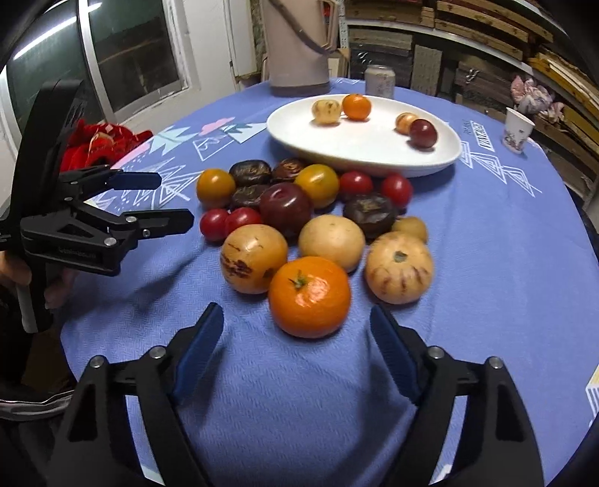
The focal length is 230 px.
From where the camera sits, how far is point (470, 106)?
0.833 meters

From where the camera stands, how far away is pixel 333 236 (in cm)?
14.1

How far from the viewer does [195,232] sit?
0.196 meters

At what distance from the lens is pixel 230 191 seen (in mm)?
199

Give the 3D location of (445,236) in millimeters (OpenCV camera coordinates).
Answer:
(129, -9, 168)

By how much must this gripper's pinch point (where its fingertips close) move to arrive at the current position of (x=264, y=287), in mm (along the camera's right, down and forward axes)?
(-19, -13, 3)

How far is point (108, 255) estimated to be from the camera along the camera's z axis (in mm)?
89

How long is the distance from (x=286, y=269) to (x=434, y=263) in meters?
0.116

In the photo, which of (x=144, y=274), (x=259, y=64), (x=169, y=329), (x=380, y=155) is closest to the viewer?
(x=169, y=329)

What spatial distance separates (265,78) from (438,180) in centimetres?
164.5

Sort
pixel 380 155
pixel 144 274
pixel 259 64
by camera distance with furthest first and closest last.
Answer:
1. pixel 259 64
2. pixel 380 155
3. pixel 144 274

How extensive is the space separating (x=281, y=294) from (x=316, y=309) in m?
0.020

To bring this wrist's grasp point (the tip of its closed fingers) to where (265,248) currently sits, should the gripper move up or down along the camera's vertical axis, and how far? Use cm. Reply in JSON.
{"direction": "up", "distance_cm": 3.6}

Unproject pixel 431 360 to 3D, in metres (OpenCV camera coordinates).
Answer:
(0.048, 0.041, 0.065)

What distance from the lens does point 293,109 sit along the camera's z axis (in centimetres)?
31.4

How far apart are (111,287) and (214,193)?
13.5 centimetres

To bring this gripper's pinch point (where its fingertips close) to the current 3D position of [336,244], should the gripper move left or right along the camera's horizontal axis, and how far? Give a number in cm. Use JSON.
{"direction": "right", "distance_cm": 2.4}

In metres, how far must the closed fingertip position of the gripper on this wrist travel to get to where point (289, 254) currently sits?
0.052

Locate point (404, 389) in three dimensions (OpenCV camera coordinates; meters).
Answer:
(0.040, 0.052, 0.065)

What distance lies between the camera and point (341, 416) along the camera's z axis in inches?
3.80

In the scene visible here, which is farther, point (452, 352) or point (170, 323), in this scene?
point (170, 323)

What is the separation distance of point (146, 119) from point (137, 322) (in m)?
1.354

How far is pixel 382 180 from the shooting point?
208 mm

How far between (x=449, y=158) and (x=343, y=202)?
0.437 ft

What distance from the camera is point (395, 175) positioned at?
181mm

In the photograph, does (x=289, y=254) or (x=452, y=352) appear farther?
(x=289, y=254)

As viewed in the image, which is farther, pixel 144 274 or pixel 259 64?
pixel 259 64
